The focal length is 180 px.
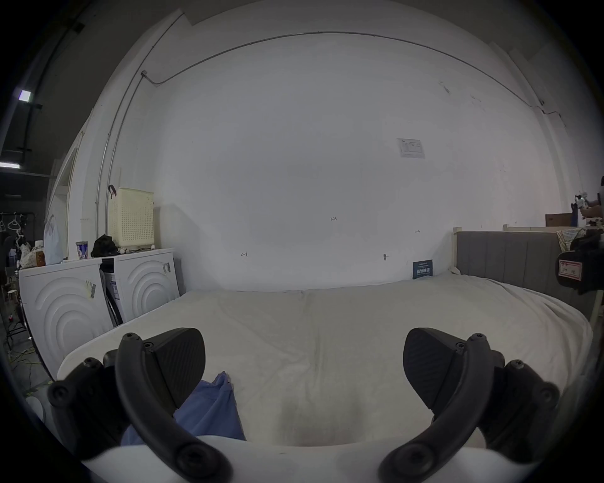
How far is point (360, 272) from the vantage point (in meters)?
1.17

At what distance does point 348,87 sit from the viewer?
109.9 centimetres

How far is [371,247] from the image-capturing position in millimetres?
1154

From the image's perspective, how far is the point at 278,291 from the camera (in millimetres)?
1222

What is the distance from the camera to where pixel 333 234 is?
1.17 meters

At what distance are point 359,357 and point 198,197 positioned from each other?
1475 millimetres

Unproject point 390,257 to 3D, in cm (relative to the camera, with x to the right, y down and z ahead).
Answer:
(60.9, 10.5, 114.3)

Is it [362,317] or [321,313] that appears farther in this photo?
[321,313]

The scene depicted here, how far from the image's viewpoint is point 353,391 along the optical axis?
31.0 cm

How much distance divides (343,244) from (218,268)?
3.062 feet

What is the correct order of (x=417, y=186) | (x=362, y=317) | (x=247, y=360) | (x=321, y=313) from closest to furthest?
1. (x=247, y=360)
2. (x=362, y=317)
3. (x=321, y=313)
4. (x=417, y=186)

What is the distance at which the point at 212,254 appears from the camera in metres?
1.27

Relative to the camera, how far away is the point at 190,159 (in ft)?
4.12

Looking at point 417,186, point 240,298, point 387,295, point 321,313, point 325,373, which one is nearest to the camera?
point 325,373

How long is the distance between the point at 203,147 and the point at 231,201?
0.60 m

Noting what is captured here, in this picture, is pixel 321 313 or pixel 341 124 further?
pixel 341 124

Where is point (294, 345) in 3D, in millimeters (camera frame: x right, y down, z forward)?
(-25, 338, 523)

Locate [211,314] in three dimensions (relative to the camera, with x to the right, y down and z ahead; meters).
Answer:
(-0.439, 0.353, 0.753)

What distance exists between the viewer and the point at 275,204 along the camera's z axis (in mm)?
1204

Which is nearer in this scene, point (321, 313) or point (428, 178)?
point (321, 313)

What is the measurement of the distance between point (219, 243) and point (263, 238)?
361mm

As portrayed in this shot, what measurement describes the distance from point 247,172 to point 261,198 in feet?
0.77

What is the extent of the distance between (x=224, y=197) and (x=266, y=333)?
40.61 inches
